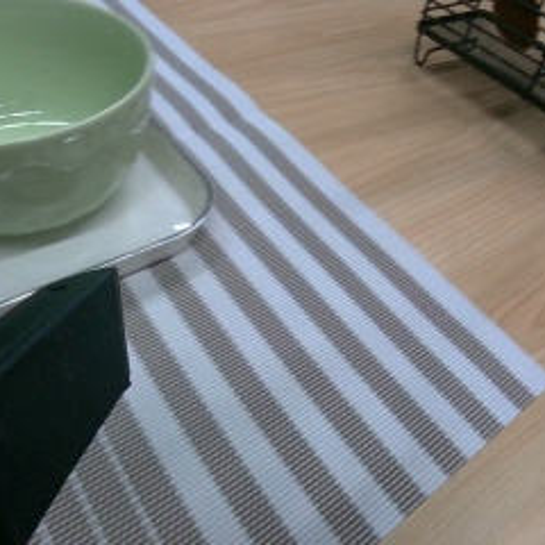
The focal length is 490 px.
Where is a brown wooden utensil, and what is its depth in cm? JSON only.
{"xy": [512, 23], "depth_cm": 35.5}
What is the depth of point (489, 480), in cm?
17.9
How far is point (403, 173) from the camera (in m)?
0.292
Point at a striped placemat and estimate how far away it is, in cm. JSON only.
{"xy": [332, 380], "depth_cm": 19.5}
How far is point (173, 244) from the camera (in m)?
0.211
